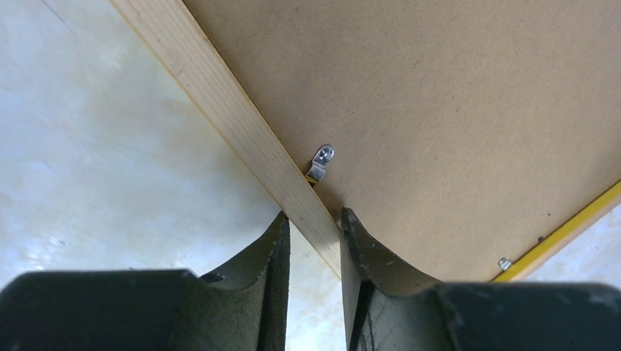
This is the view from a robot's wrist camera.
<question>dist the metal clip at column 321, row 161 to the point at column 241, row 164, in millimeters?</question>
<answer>35 mm</answer>
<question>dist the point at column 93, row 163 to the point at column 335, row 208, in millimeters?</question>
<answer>102 mm</answer>
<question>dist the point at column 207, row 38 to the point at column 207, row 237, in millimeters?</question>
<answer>84 mm</answer>
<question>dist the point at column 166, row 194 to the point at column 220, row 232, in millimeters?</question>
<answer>30 mm</answer>
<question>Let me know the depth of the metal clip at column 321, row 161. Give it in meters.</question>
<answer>0.141 m</answer>
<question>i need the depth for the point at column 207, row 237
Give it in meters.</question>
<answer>0.141 m</answer>
